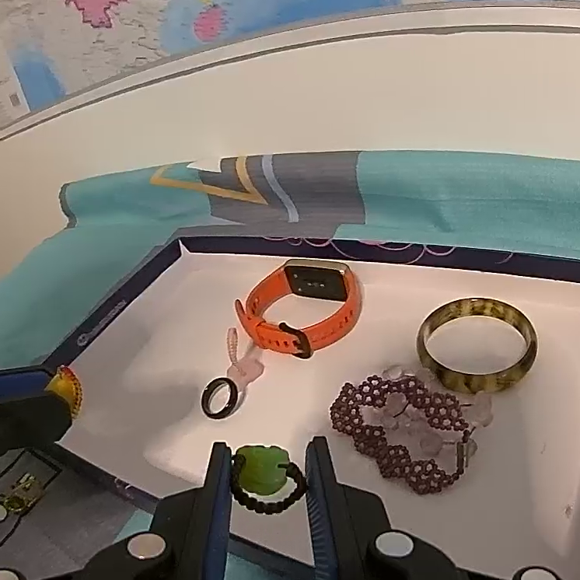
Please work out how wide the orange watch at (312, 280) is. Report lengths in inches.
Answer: Close to 2.7 inches.
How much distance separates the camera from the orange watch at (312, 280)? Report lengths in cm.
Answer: Close to 28.5 centimetres.
